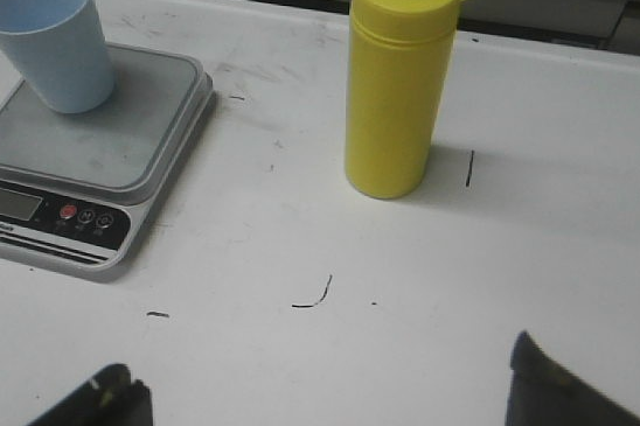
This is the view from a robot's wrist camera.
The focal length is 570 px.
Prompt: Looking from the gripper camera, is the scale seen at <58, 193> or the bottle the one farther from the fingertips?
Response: The scale.

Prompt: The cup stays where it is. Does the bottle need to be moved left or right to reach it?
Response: Left.

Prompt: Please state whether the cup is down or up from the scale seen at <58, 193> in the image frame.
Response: Up.

